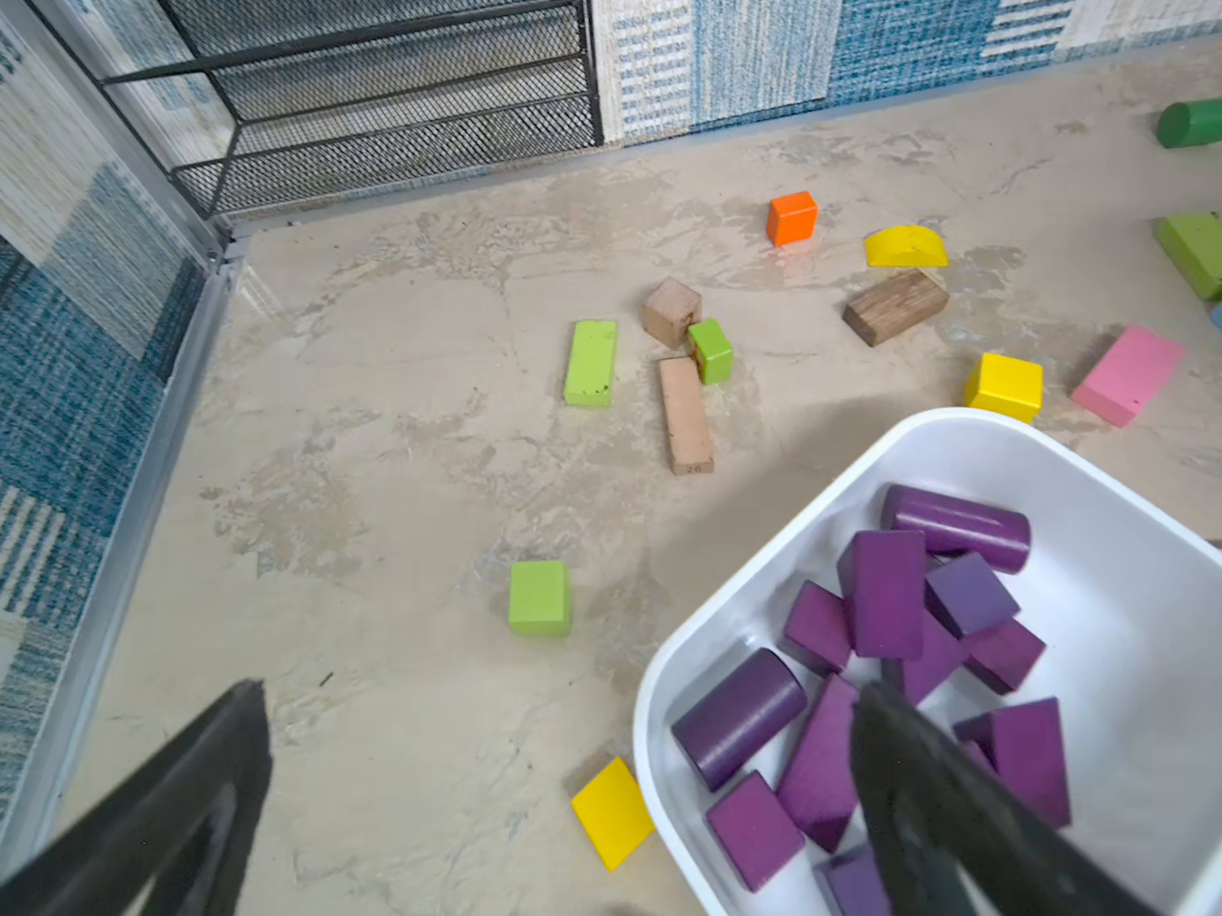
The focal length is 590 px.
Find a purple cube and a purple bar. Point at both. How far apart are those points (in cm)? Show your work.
Purple cube: pixel (880, 569), depth ~ 26.8 cm
Purple bar: pixel (757, 701), depth ~ 26.6 cm
Difference across the image ~ 7.9 cm
Depth difference = 26.8 - 26.6 = 0.2 cm
Straight-line distance = sqrt(difference across the image**2 + depth difference**2) = sqrt(7.9**2 + 0.2**2) = 7.9 cm
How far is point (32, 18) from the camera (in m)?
0.448
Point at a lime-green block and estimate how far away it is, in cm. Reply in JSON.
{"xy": [540, 598], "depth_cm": 30.8}
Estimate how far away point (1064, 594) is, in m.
0.297
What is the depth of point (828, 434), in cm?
36.6
